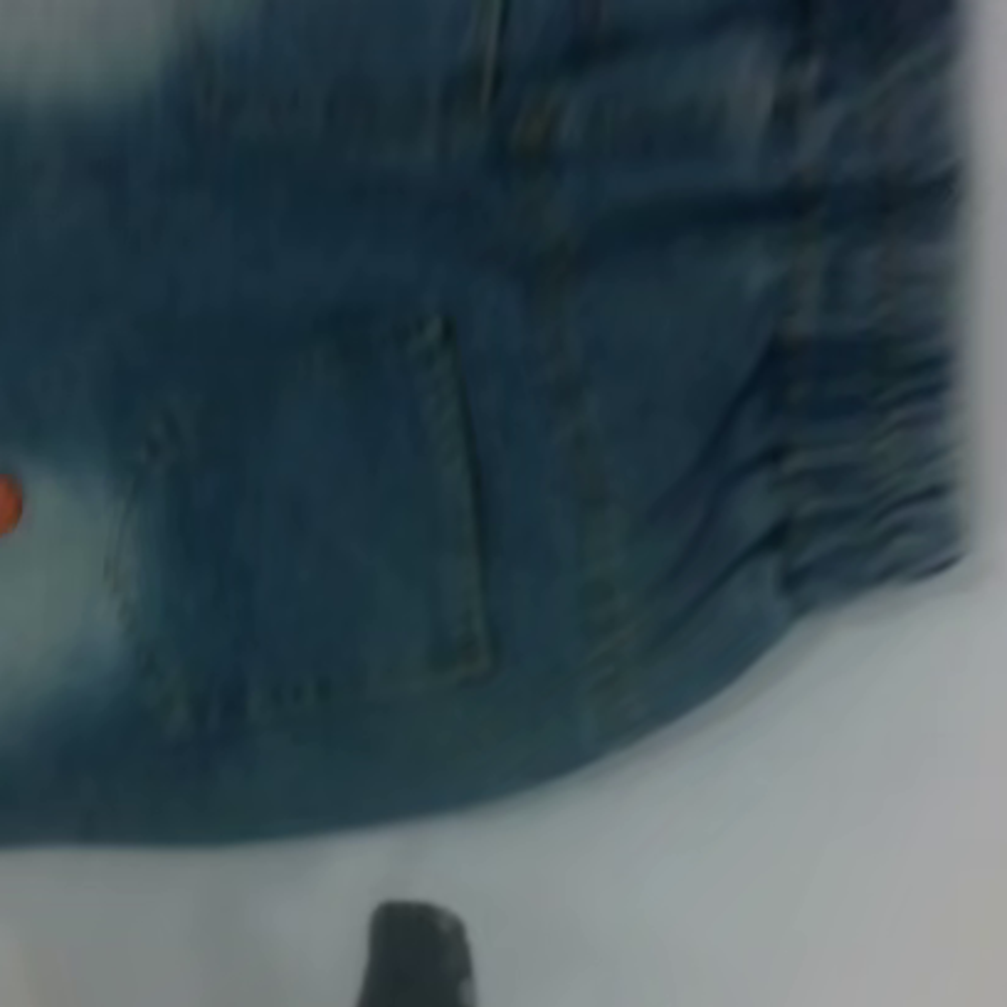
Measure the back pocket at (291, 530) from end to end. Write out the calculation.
Actual size: about 11.8 cm
Edges: (273, 342), (308, 708)
Size in pixels = sqrt((308 - 273)^2 + (708 - 342)^2) = 368 px
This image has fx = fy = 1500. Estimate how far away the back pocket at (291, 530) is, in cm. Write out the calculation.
Distance from the camera = focal length * actual size / size in pixels = 1500 * 11.8 / 368 = 48.1 cm
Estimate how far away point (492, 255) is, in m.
0.42
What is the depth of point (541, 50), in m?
0.43
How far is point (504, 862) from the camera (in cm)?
40.8
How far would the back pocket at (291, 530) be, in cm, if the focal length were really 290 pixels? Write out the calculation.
Distance from the camera = focal length * actual size / size in pixels = 290 * 11.8 / 368 = 9.3 cm
